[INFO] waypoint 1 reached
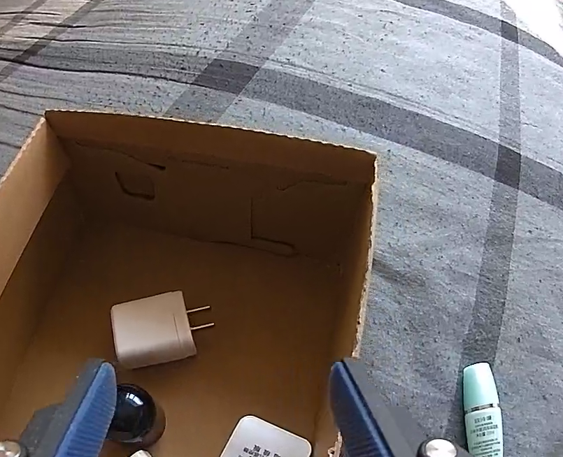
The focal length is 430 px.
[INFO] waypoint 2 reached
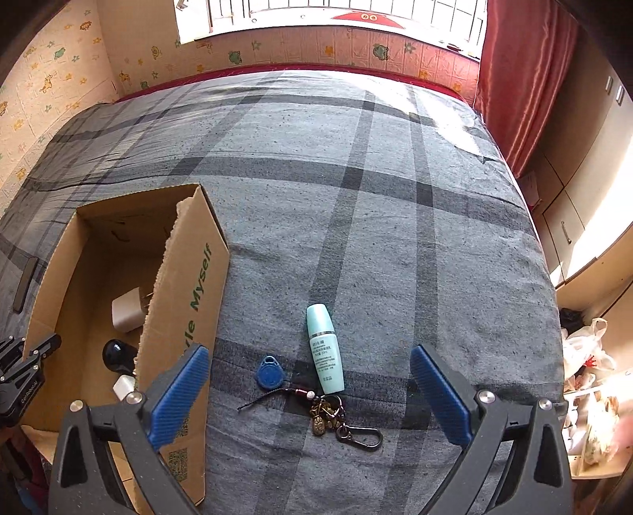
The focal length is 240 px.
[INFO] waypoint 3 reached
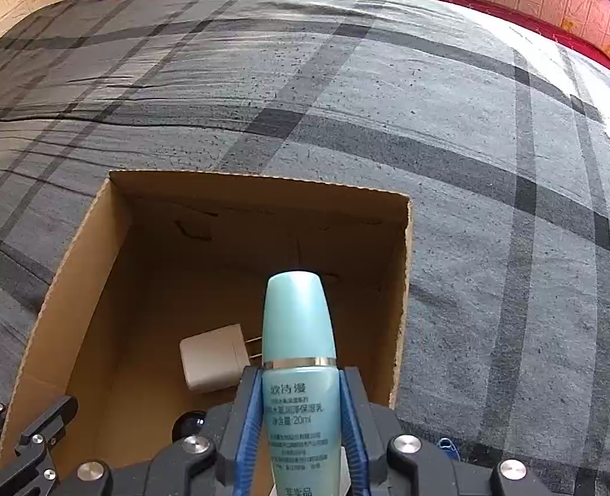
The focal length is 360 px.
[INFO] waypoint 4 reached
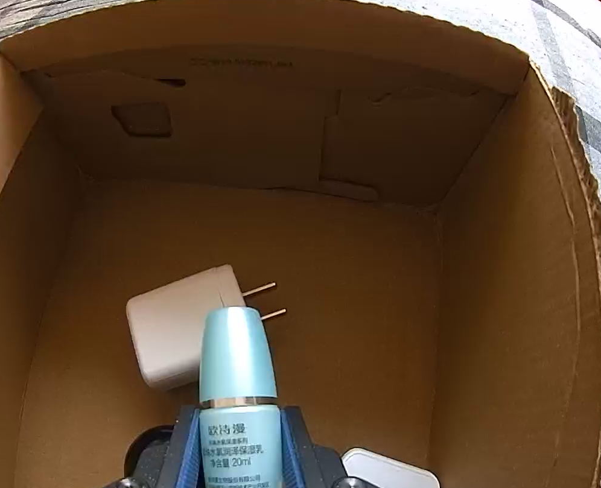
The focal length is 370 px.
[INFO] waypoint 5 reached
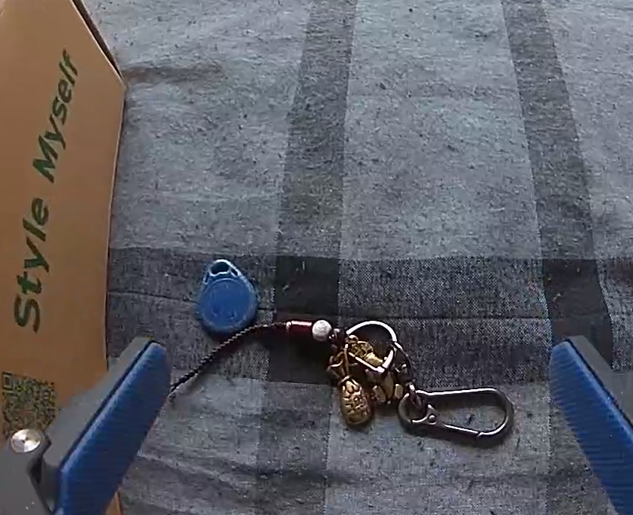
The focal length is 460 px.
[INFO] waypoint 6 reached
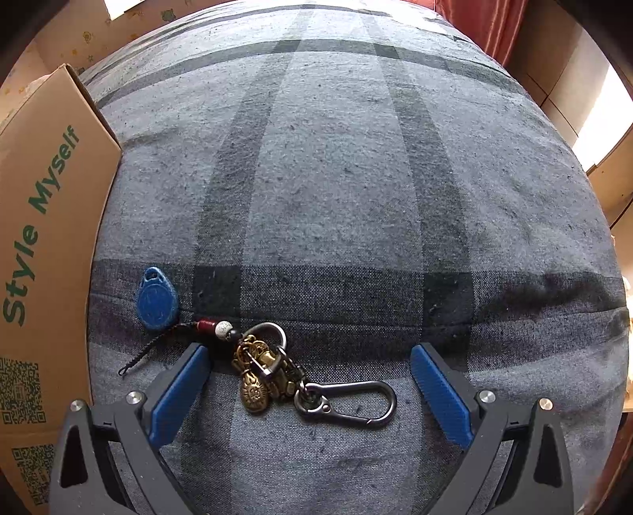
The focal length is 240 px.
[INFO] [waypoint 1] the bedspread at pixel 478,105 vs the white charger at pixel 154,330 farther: the bedspread
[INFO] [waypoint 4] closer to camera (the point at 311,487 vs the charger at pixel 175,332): the point at 311,487
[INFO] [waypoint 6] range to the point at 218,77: 167 millimetres
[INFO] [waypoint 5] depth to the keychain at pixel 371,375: 177 millimetres
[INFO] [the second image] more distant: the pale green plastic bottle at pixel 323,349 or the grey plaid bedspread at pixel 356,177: the grey plaid bedspread
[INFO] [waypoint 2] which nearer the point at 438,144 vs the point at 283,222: the point at 283,222
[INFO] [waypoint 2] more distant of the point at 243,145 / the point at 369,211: the point at 243,145
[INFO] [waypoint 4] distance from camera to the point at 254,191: 198 millimetres
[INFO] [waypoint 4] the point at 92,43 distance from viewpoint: 117 millimetres
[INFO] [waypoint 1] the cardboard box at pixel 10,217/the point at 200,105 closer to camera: the cardboard box at pixel 10,217
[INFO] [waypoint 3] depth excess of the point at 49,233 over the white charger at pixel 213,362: 120 millimetres
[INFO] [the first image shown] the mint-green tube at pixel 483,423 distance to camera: 237 millimetres
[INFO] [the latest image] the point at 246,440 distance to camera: 84 millimetres
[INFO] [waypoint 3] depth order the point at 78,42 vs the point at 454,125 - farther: the point at 78,42
